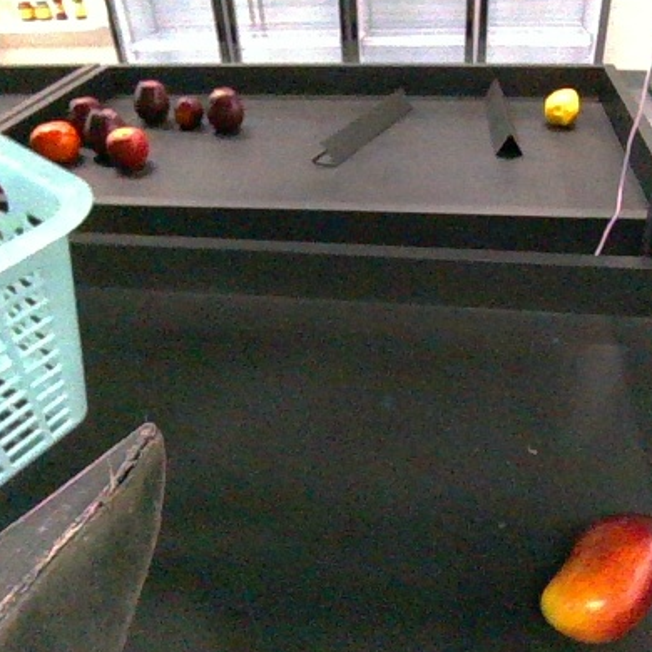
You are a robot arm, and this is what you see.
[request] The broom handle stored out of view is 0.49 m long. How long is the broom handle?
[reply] 0.49 m
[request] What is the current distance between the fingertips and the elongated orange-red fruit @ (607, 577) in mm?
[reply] ~418 mm
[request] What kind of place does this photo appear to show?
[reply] It looks like a grocery store produce area with black display surfaces.
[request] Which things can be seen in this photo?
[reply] There are red and dark purple fruits, a yellow fruit, a red-and-yellow mango-like fruit, a light teal plastic basket, black angled dividers and glass-doored cabinets.
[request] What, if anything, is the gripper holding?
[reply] Nothing that can be seen
